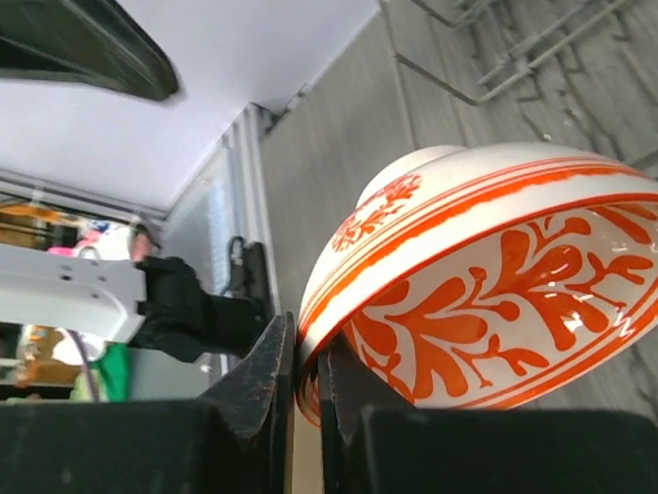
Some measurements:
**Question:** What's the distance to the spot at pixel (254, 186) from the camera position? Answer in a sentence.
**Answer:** The depth of the spot at pixel (254, 186) is 63.9 centimetres.

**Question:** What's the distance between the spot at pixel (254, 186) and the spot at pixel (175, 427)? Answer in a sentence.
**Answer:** The spot at pixel (254, 186) and the spot at pixel (175, 427) are 61.5 centimetres apart.

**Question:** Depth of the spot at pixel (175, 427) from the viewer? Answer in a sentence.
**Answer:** The camera sees the spot at pixel (175, 427) at a depth of 3.7 centimetres.

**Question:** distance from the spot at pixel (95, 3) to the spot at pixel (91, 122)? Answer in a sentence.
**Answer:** The vector from the spot at pixel (95, 3) to the spot at pixel (91, 122) has a length of 61.8 centimetres.

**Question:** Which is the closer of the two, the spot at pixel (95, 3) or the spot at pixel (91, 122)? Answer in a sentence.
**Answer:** Between the spot at pixel (95, 3) and the spot at pixel (91, 122), the one more in the foreground is the spot at pixel (95, 3).

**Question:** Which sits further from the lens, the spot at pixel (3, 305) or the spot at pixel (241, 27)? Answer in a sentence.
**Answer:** Of the spot at pixel (241, 27) and the spot at pixel (3, 305), the one with the larger depth is the spot at pixel (241, 27).

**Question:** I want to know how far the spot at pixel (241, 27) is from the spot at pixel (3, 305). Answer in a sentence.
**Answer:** The estimated distance from the spot at pixel (3, 305) to the spot at pixel (241, 27) is 39.2 centimetres.

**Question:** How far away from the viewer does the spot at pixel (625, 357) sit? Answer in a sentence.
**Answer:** The camera's distance to the spot at pixel (625, 357) comes out to 27.4 centimetres.

